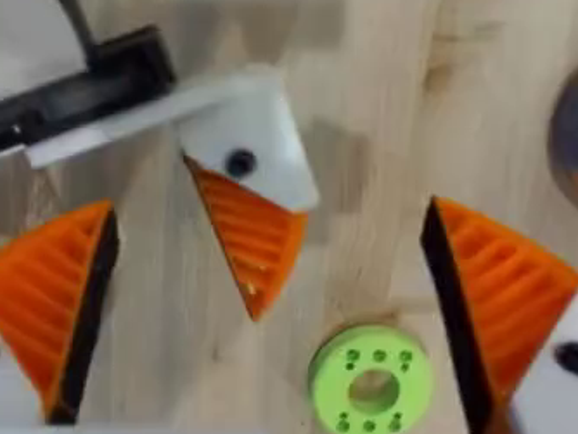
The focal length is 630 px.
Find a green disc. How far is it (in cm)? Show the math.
Pixel: (369, 367)
Opposite edges: (310, 383), (431, 383)
Size in pixels = 431 − 310 = 121 px
Real size ≈ 8.8 cm
Depth = focal length × real size / size in pixels = 630 × 8.8 / 121 = 45.8 cm
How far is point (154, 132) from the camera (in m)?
0.40
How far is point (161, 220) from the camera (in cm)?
41.7
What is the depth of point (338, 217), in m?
0.43
